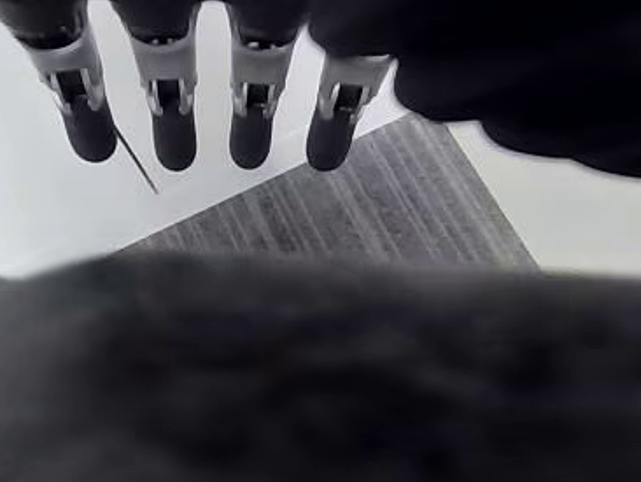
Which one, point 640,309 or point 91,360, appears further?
point 640,309

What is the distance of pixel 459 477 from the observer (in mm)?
66

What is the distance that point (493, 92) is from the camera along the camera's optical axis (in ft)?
0.244

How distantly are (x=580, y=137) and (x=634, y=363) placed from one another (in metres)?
0.036

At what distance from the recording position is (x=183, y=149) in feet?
0.566

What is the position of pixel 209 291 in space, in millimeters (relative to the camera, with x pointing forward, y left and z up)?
(94, 20, -9)

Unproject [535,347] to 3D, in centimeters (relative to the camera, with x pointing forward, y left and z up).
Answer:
(8.8, -3.3, -1.6)

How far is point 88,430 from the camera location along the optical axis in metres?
0.068

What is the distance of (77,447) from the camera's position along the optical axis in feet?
0.219

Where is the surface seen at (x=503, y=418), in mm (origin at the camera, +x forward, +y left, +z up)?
(76, -24, -23)

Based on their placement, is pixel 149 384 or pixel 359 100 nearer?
pixel 149 384

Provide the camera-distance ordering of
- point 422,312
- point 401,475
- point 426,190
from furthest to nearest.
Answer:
point 426,190 > point 422,312 > point 401,475

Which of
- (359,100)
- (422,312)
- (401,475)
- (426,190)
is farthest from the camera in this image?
(426,190)

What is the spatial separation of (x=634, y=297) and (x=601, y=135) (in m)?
0.042

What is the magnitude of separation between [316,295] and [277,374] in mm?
23

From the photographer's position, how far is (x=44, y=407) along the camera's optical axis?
0.070 m

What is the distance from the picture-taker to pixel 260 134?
0.564 feet

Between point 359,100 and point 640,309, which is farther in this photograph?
point 359,100

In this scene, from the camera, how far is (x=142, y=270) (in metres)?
0.096

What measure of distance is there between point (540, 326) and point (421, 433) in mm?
32

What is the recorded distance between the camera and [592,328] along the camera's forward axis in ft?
0.305

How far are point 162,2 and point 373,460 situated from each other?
0.237 ft

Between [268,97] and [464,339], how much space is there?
0.321 ft
